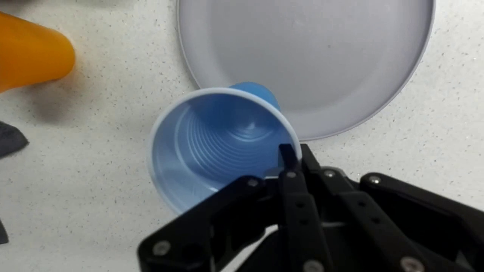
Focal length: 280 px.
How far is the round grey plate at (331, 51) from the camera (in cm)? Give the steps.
Real span: about 24.4 cm
Edges: (190, 69), (413, 69)
Span in pixels = 413 - 190 = 223 px
Depth = focal length * real span / span in pixels = 280 * 24.4 / 223 = 30.6 cm
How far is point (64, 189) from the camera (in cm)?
37.5
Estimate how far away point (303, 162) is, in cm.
14.6
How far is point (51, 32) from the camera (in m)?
0.303
